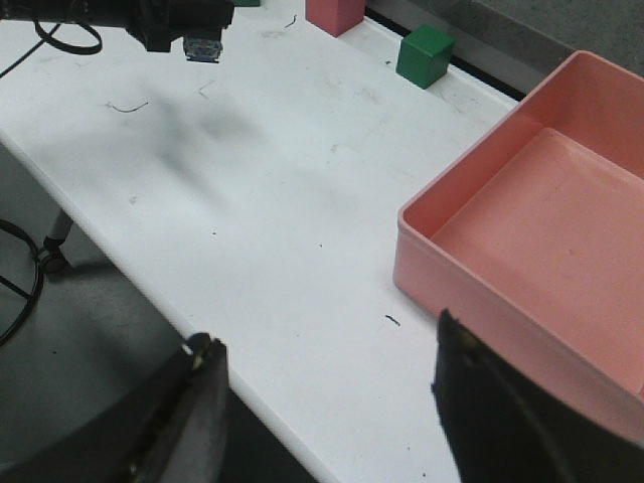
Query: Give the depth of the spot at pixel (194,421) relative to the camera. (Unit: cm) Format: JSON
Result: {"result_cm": 9.2}
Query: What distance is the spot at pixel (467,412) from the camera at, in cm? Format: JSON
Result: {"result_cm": 9.3}
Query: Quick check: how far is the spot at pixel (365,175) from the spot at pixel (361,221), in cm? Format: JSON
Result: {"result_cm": 6.4}
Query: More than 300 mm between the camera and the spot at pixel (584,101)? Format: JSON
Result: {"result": true}
